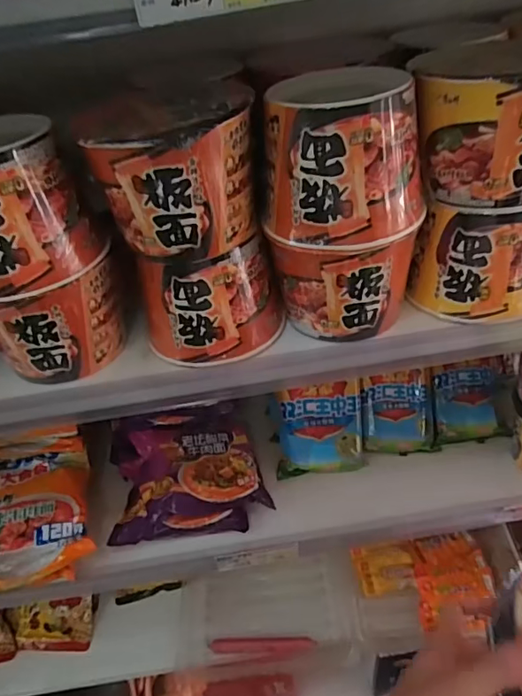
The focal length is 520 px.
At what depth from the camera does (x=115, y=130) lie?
15.00 inches

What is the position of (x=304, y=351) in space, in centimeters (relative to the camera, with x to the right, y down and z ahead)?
(4.3, 0.4, 50.8)

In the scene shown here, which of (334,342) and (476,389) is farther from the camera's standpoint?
(476,389)

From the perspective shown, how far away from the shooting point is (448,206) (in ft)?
1.519

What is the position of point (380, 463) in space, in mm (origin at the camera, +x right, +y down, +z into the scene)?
(172, 166, 744)

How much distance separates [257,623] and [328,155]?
31.87 inches

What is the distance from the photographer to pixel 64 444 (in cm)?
72.2

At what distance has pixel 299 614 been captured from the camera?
0.900m

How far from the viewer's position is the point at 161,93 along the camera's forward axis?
1.485 ft

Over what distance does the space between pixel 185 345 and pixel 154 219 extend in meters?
0.131

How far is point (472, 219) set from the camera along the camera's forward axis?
486mm

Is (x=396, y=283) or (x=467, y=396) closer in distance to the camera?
(x=396, y=283)

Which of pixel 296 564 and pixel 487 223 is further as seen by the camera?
pixel 296 564

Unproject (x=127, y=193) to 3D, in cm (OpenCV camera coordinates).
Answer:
(-10.1, -11.7, 39.4)

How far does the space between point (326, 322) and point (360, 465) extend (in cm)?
32.2

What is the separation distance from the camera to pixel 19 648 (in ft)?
2.931

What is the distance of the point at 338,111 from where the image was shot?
1.299 ft

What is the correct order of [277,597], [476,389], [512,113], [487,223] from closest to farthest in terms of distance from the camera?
[512,113]
[487,223]
[476,389]
[277,597]

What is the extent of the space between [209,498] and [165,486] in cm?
5.7

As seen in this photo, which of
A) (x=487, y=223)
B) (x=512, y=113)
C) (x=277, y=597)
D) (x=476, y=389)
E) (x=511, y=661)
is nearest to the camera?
(x=511, y=661)

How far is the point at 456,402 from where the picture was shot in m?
0.763

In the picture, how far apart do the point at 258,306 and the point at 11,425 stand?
353mm

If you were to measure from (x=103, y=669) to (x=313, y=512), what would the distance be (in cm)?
51.5
